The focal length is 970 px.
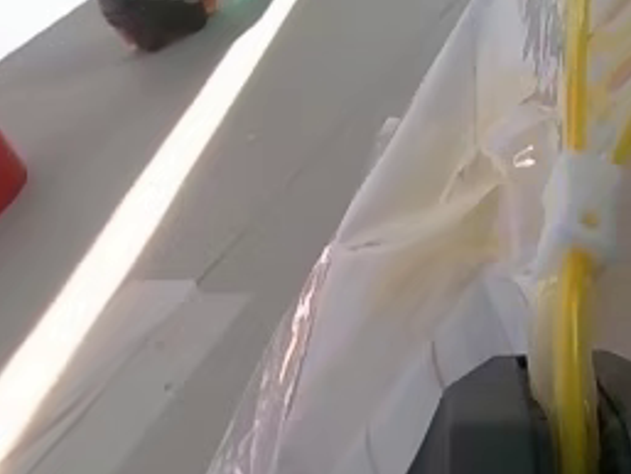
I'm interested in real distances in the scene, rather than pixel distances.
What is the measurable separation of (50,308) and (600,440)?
0.28 meters

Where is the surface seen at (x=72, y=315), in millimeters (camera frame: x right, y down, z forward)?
(-77, 26, 323)

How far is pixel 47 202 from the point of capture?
430 mm

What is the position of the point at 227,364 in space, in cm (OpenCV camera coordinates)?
(-2.2, 3.3, 25.3)

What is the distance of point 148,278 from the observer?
0.32 meters

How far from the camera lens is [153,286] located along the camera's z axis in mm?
313

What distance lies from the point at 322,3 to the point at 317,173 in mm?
195

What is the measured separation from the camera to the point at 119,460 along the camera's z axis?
239 mm

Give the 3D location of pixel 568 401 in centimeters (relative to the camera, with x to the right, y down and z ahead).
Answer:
(2.1, 1.4, 7.9)

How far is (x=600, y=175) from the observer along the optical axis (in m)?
0.09

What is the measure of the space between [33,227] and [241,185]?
0.357 feet

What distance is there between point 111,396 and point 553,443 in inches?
8.11

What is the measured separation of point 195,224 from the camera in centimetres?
34.0

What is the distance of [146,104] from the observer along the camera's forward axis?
0.49 m

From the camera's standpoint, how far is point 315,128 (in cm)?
36.4

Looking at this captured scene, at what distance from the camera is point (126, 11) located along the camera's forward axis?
0.54 metres
